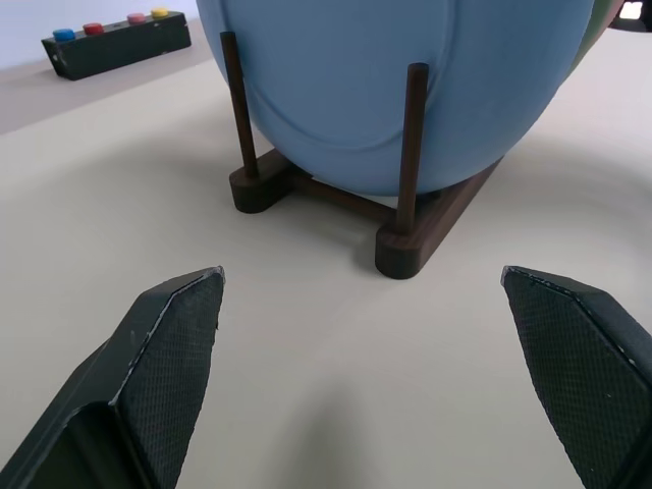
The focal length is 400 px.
Report the depth value at the dark brown wooden dish rack at 406,239. In cm, please. Return JSON. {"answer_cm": 19.5}
Tell me the distance between the camera and the point at 370,21. In cm, please. Return JSON. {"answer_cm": 15.6}
Check whether the point at 378,114 lies at a greater depth than the point at 545,389. Return JSON. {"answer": true}
Along the viewing direction, how far away is the point at 470,239? In cm, please. Return JSON. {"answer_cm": 22.3}
Which one is less deep in the scene, the point at 161,361 or the point at 318,172? Return JSON. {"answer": "point at 161,361"}
distance camera the point at 268,123
In cm, please. Return JSON. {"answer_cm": 22.4}
How far is it from the point at 378,114 over to the dark brown wooden dish rack at 406,239? In cm, please. Return JSON. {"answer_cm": 6.0}
